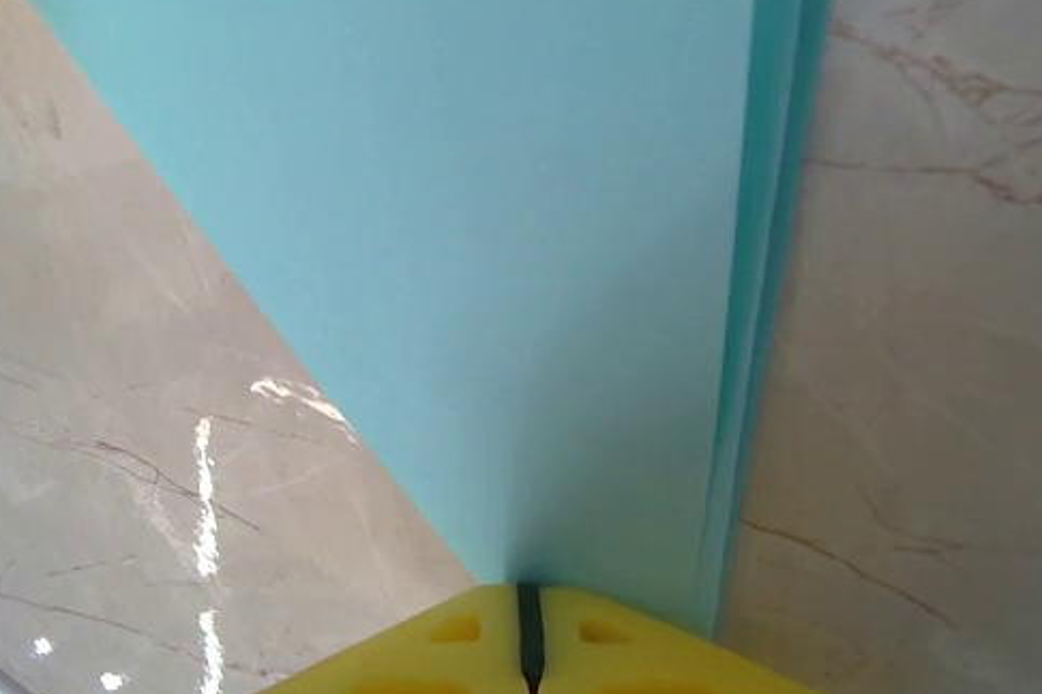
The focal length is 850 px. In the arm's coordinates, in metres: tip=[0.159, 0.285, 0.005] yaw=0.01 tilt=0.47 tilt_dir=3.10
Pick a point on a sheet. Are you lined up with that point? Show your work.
Sheet: at (492, 185)
Where the gripper would land: (542, 625)
Error right in the image ≈ -0.002 m
Error up in the image ≈ 0.051 m
Image right, in the arm's axes = (cos(yaw), sin(yaw)) = (cos(0.01), sin(0.01)) = (1.000, 0.010)
Image up, in the arm's axes = (-sin(yaw), cos(yaw)) = (-0.010, 1.000)
Move = error right * image right + error up * image up = -0.002 * (1.000, 0.010) + 0.051 * (-0.010, 1.000) = (-0.003, 0.051) m
Goal = tip + move = (0.159, 0.285) + (-0.003, 0.051) = (0.156, 0.336) m
Length of the move = sqrt((-0.003)^2 + 0.051^2) = 0.051 m
Lined up (within 0.02 m)? 0.051 >= 0.02, so no
